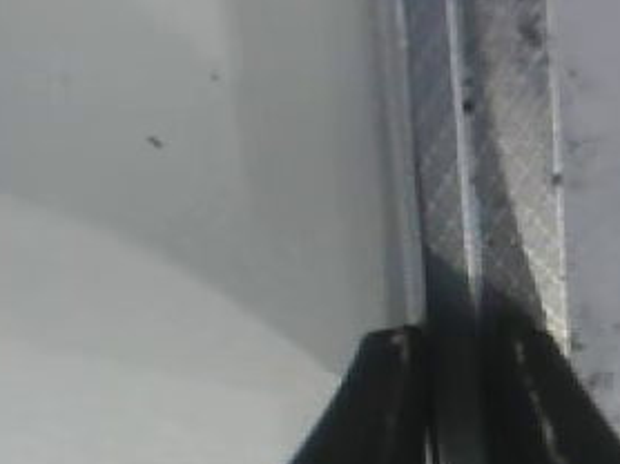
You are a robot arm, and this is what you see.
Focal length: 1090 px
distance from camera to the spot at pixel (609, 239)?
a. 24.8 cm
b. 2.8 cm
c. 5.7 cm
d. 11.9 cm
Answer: d. 11.9 cm
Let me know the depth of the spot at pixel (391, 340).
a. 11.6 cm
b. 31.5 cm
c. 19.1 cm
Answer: a. 11.6 cm
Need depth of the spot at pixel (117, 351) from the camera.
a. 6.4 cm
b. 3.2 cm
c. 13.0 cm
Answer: c. 13.0 cm
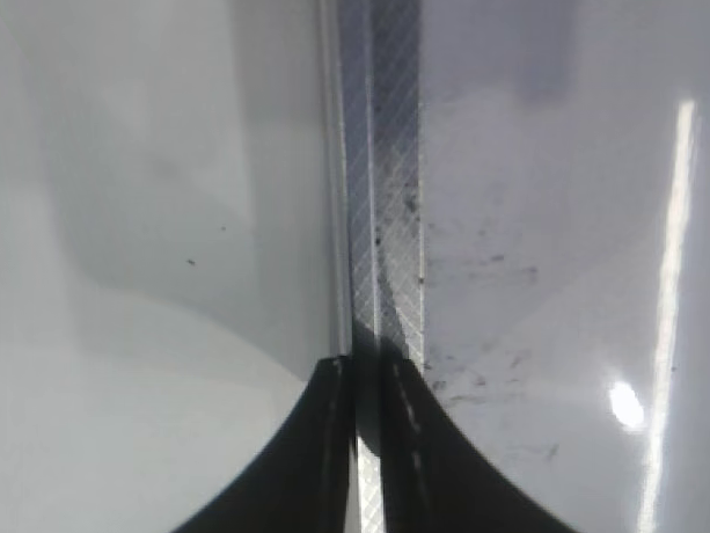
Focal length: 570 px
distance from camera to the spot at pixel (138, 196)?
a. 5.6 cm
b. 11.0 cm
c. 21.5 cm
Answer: b. 11.0 cm
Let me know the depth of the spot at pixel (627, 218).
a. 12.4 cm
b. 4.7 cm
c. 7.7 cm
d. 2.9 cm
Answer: a. 12.4 cm
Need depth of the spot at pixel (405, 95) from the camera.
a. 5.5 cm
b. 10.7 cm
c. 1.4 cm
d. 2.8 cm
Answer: b. 10.7 cm
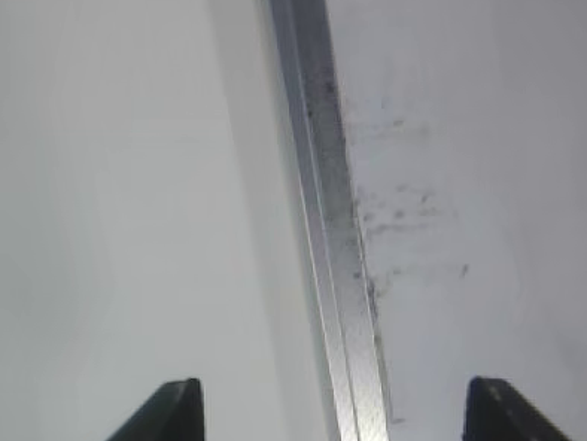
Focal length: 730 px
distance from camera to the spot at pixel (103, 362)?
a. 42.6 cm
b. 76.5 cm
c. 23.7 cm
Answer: c. 23.7 cm
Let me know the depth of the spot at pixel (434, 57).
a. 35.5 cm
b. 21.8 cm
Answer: b. 21.8 cm
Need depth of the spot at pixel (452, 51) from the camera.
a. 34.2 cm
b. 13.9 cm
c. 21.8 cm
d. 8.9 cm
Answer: c. 21.8 cm
